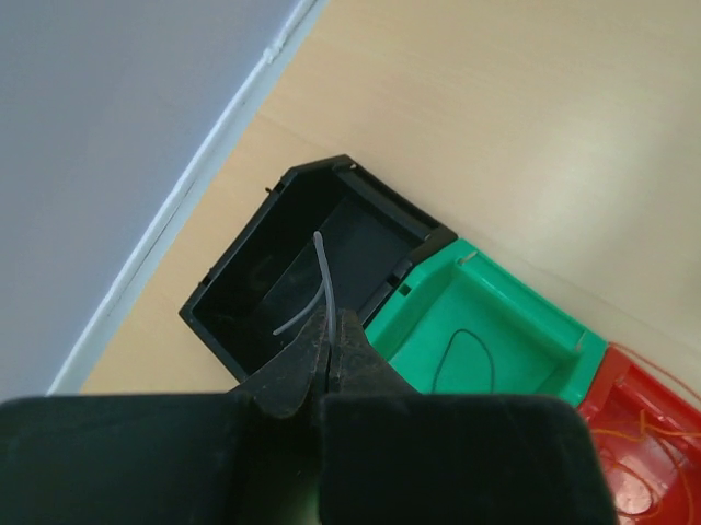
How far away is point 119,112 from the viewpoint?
35.9 cm

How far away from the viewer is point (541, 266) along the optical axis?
1.064 ft

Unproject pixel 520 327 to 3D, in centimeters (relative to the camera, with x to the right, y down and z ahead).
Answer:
(11.9, 4.2, 30.4)

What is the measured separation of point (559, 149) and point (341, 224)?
0.186 meters

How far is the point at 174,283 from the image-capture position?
42.5cm

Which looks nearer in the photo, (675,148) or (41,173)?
(675,148)

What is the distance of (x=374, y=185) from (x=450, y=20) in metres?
0.178

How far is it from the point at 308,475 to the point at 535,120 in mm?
355

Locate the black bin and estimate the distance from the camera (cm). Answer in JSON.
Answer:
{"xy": [251, 236], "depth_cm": 31.8}

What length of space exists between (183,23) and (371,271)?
0.874ft

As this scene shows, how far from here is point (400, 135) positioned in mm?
379

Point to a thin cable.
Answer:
[326, 286]

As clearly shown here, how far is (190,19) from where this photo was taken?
364 mm

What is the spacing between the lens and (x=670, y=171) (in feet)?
1.013

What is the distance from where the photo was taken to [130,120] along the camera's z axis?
0.371m

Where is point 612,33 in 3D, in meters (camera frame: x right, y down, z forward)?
(0.207, -0.188, 0.338)

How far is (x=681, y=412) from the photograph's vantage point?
25.0 centimetres

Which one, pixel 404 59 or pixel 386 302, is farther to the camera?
pixel 404 59

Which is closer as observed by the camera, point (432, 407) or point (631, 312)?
point (432, 407)
